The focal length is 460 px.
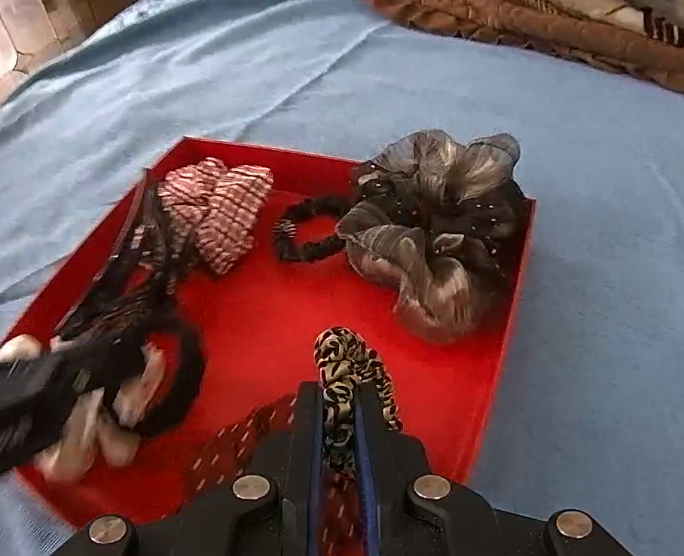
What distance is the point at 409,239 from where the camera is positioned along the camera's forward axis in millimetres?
206

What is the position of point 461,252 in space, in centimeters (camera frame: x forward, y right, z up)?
(20.9, 5.5, 1.2)

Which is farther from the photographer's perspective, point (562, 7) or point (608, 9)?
point (562, 7)

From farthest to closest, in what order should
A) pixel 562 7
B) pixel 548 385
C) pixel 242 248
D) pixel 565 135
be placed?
pixel 562 7 → pixel 565 135 → pixel 242 248 → pixel 548 385

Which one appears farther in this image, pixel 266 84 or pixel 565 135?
pixel 266 84

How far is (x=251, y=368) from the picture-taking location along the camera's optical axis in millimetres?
223

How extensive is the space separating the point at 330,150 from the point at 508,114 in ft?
0.491

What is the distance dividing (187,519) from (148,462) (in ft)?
0.507

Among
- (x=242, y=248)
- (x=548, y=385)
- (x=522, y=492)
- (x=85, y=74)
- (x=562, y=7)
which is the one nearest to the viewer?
(x=522, y=492)

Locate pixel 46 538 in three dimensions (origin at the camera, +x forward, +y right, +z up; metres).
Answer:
(0.167, -0.145, -0.129)

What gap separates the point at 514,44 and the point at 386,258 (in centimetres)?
37.3

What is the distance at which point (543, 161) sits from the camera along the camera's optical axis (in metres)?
0.303

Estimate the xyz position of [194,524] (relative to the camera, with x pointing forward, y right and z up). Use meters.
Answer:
(0.063, -0.023, -0.039)

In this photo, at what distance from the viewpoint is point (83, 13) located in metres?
0.862

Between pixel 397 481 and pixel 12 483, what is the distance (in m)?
0.227

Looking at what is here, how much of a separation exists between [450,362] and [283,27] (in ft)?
1.483

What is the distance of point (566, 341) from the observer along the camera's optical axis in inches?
8.50

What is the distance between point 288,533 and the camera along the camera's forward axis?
6.6 cm

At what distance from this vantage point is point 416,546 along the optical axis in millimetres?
64

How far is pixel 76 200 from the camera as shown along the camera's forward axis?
0.337 meters

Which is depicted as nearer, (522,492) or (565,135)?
(522,492)

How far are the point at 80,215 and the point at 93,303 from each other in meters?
0.148

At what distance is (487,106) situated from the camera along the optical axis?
35.4 cm
